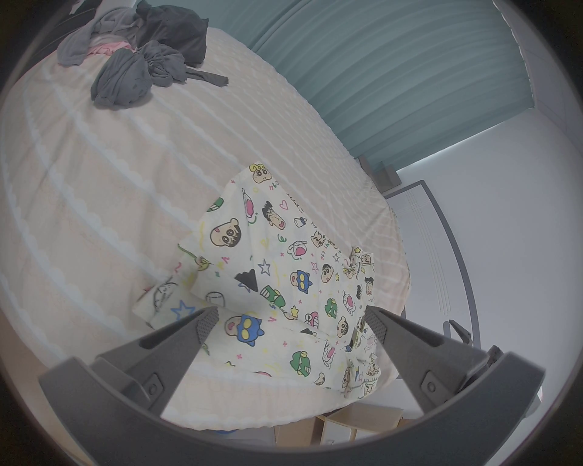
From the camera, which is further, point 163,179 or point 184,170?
point 184,170

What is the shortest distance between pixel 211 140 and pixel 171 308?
28.5 centimetres

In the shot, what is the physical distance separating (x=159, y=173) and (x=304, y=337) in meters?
0.343

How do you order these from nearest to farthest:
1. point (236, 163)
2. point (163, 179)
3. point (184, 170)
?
point (163, 179)
point (184, 170)
point (236, 163)

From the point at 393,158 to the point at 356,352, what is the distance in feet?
5.873

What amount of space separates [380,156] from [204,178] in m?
1.762

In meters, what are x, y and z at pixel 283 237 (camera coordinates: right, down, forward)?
(-0.015, 0.009, 0.303)

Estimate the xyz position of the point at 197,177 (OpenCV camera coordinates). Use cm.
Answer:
(-14.6, -8.8, 21.6)

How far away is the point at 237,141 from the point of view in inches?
11.93

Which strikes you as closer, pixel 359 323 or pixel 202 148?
pixel 202 148

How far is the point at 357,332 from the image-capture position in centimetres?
36.2

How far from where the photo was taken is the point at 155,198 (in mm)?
163

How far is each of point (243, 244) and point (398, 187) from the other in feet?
5.397

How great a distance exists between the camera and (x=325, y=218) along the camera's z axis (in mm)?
444

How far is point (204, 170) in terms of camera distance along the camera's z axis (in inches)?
8.98

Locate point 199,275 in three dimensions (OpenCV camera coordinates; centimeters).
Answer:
(-10.1, 4.7, 15.6)

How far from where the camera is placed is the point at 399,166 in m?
1.426

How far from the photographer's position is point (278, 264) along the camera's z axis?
0.273 m

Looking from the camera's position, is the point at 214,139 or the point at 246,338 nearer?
the point at 246,338

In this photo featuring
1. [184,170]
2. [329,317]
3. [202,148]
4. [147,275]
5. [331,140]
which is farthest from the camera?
[331,140]

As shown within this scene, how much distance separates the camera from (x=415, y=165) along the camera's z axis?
129.9 cm

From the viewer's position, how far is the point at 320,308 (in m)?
0.311

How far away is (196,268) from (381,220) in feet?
2.954
